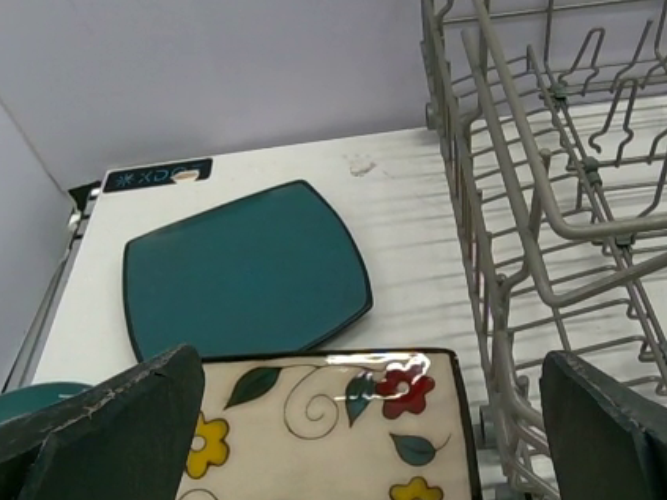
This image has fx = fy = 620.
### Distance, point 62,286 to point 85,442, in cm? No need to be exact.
Approx. 51 centimetres

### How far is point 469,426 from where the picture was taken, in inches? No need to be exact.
Approx. 15 inches

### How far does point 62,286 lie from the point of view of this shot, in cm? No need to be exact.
Approx. 57 centimetres

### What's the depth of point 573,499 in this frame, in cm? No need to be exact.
Approx. 12 centimetres

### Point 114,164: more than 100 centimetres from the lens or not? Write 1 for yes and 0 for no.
0

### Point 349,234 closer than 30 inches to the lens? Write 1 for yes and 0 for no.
1

